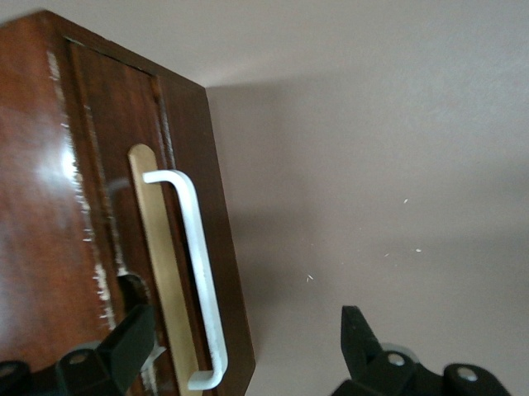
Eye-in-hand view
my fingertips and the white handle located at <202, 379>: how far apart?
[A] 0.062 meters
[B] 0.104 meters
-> [B] 0.104 meters
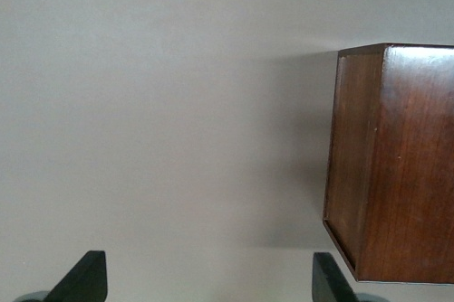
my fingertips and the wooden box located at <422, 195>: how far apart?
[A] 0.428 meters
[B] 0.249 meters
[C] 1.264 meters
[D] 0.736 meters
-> [A] 0.428 meters
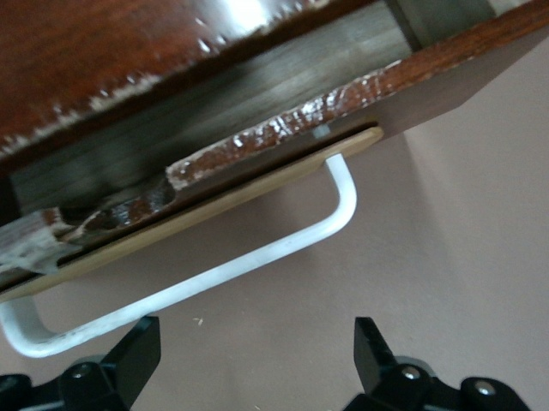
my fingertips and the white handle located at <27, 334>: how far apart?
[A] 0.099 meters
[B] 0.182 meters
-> [A] 0.099 meters
